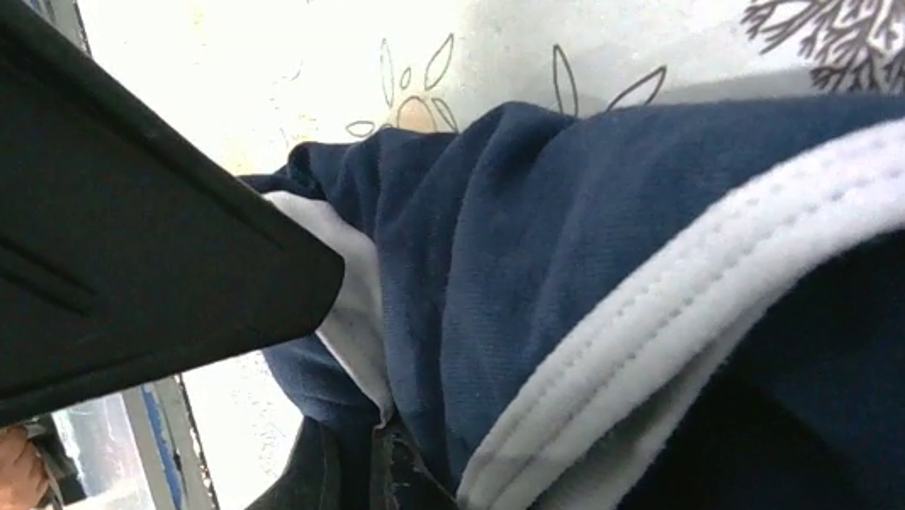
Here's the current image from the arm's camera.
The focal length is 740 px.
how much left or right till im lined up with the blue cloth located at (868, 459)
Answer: That's 4.6 cm right.
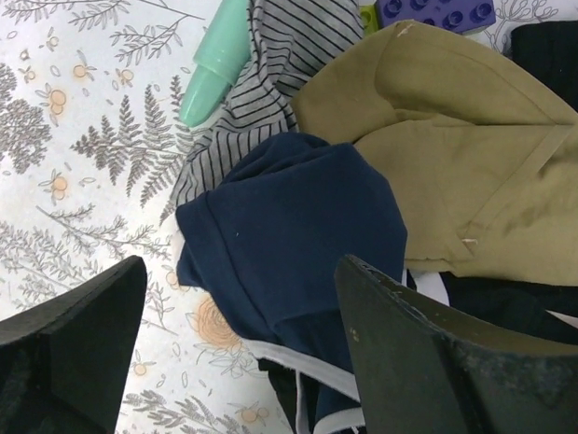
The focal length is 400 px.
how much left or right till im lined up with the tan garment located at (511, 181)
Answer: That's 16.0 cm right.
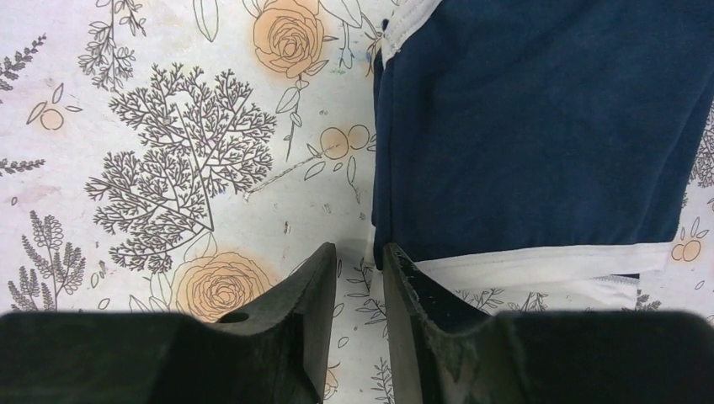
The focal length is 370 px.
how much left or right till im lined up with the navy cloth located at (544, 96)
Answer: That's 7.5 cm right.
